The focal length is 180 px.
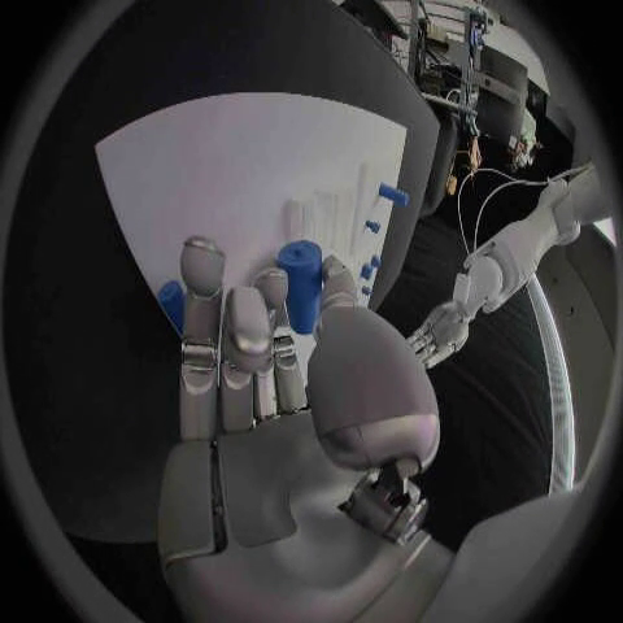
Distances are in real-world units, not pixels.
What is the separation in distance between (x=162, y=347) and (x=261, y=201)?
0.110 meters

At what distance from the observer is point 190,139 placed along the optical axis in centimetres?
6.0

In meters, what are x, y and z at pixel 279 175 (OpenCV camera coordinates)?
(-0.019, -0.077, 0.109)

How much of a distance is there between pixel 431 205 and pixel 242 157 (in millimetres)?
1564

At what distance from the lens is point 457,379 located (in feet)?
2.543

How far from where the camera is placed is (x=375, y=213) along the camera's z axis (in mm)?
242

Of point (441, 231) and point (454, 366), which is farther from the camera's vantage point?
point (441, 231)

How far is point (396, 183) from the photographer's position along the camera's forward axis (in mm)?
263

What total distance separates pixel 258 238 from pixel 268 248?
12 mm

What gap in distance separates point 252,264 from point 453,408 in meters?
1.097

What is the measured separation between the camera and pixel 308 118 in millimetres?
98

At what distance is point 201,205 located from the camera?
82 millimetres

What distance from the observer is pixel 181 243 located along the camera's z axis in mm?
84

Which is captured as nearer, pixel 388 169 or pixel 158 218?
pixel 158 218

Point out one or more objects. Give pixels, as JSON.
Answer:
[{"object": "blue cylinder", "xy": [300, 287]}]

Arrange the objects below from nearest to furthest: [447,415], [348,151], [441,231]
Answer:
[348,151], [447,415], [441,231]

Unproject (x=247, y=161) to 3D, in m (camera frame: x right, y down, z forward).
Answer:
(-0.036, -0.073, 0.088)

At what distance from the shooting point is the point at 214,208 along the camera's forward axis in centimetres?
8.9
